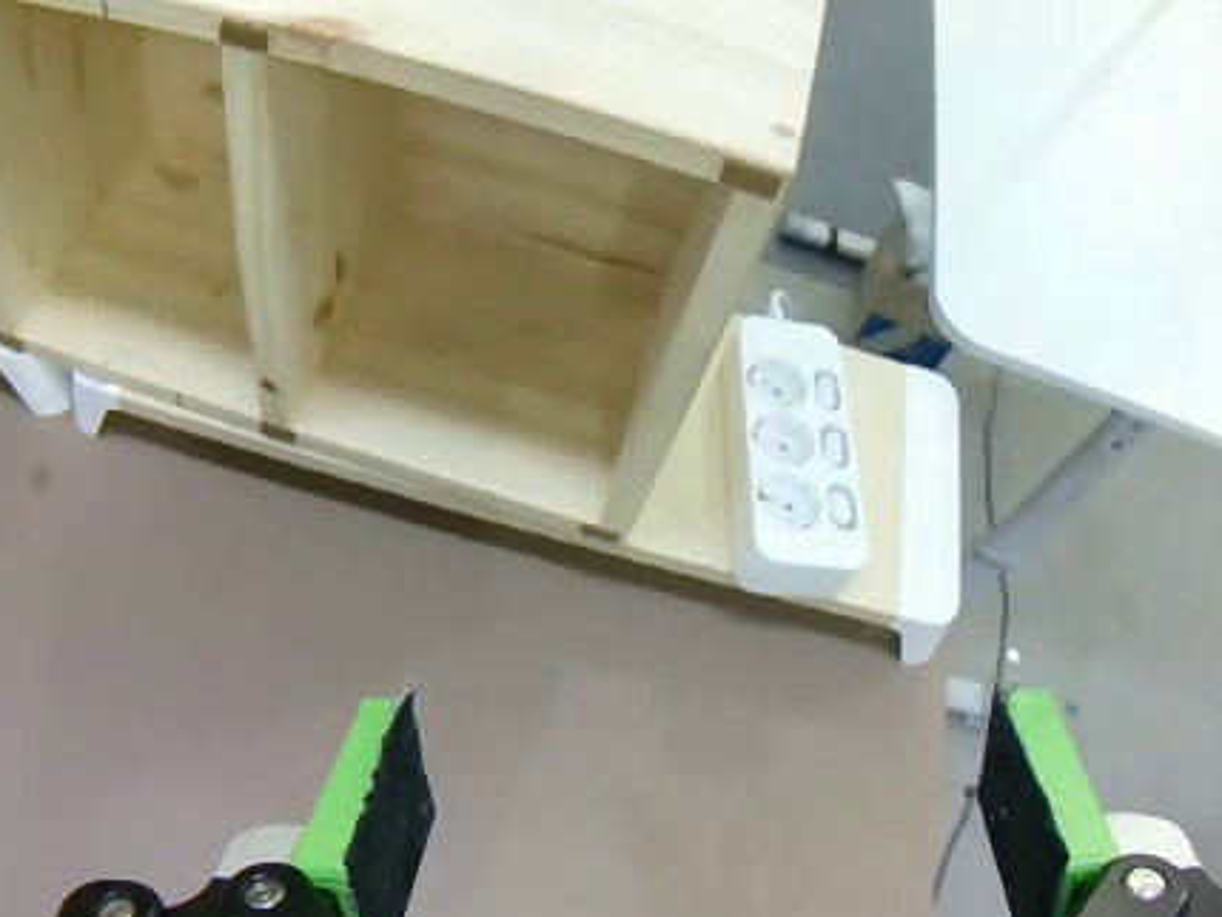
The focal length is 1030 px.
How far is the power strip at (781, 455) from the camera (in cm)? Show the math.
Real size ~ 7.5 cm
Opposite edges: (730, 455), (855, 455)
Apparent size = 855 - 730 = 125 px
Depth = focal length * real size / apparent size = 1030 * 7.5 / 125 = 61.8 cm
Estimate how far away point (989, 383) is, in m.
2.147
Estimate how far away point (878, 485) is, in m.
0.648
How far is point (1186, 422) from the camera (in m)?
0.871
